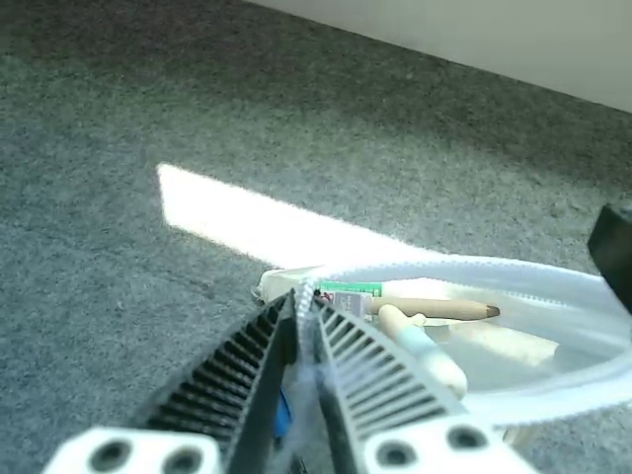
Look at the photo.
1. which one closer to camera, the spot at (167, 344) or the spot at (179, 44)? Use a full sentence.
The spot at (167, 344) and the spot at (179, 44) differ in depth, and the closer of them is the spot at (167, 344).
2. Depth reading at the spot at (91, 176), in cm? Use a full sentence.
Seen from the camera, the spot at (91, 176) lies at a depth of 34.9 centimeters.
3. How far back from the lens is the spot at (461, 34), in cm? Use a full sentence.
Relative to the camera, the spot at (461, 34) sits at a depth of 41.1 centimeters.
